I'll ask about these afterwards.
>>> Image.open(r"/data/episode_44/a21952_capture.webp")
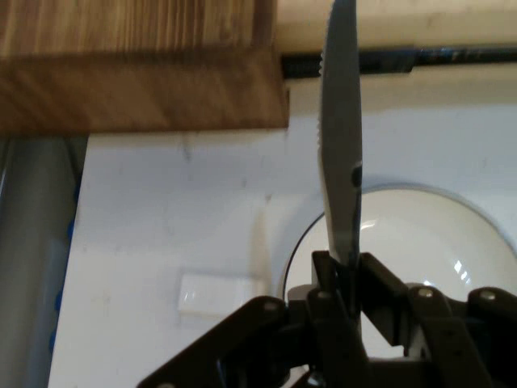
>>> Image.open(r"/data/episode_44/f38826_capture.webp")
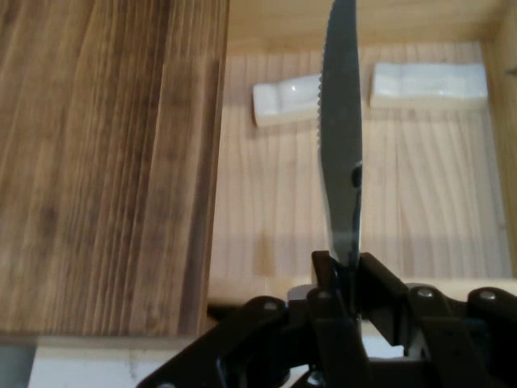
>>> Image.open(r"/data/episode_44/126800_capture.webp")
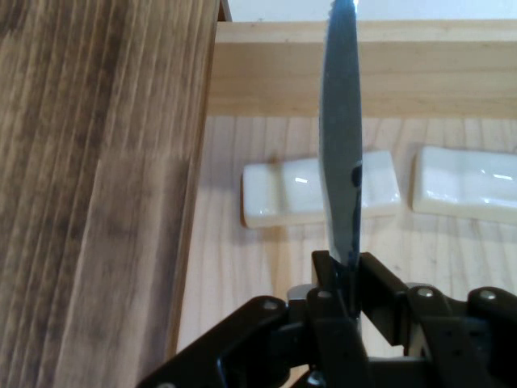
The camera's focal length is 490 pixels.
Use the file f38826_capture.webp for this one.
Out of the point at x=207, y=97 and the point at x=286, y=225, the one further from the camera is the point at x=286, y=225.
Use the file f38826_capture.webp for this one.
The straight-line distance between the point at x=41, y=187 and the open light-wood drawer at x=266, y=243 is 19.8 centimeters.
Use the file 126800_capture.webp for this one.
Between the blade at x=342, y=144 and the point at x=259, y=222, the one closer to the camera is the blade at x=342, y=144.
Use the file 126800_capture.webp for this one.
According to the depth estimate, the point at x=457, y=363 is 9.7 centimeters from the camera.
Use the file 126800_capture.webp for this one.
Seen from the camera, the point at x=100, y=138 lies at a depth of 25.7 centimeters.
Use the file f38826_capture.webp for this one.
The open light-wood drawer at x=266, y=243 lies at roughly 45.6 centimeters from the camera.
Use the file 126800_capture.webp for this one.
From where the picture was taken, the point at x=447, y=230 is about 33.0 centimeters away.
